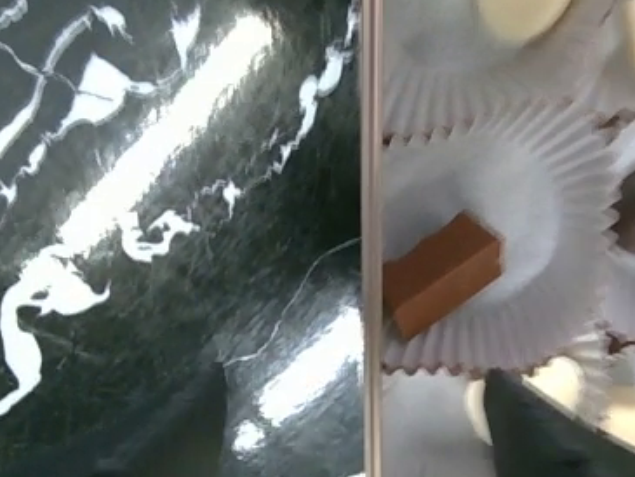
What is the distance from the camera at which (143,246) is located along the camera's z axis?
209 millimetres

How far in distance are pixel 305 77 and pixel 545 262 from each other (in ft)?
0.276

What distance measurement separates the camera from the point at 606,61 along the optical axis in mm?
165

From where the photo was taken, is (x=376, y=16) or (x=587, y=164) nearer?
(x=376, y=16)

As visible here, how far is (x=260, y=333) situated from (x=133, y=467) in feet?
0.405

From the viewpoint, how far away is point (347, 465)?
0.225 meters

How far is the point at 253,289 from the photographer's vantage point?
21.1cm

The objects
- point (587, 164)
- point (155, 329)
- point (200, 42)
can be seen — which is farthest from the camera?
point (155, 329)

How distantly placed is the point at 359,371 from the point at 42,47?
0.432 ft

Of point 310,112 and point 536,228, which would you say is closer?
point 536,228

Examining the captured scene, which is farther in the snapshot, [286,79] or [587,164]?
[286,79]

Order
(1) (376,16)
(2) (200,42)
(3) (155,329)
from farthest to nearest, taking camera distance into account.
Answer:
(3) (155,329) > (2) (200,42) > (1) (376,16)

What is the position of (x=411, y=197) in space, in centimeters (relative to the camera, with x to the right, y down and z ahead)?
(2.4, -1.0, 17.6)

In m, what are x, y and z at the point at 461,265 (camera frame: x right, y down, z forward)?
(0.039, 0.007, 0.179)

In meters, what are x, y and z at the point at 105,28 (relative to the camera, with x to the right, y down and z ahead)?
(-0.058, -0.057, 0.195)

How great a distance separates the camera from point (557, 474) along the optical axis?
0.319 feet

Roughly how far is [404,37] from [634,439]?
0.131 meters

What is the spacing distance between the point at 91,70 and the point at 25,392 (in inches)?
4.14

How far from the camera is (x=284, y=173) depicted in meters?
0.202

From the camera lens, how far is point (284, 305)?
0.212 metres

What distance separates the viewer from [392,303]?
0.180 meters

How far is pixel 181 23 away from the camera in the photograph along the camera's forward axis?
19.4 centimetres

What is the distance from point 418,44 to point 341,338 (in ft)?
0.302
